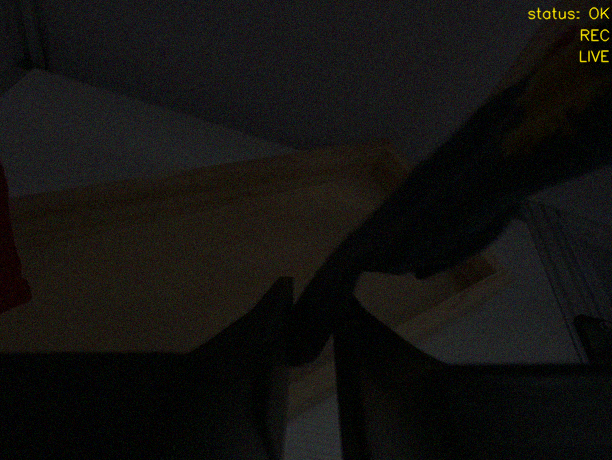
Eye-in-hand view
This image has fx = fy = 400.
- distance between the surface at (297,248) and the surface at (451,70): 0.30 m
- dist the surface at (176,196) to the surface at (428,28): 0.35 m
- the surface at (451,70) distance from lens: 0.50 m
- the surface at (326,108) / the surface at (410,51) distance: 0.13 m
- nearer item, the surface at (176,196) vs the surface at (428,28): the surface at (176,196)
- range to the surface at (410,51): 0.49 m
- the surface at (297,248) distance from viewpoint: 0.43 m
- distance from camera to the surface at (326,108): 0.55 m
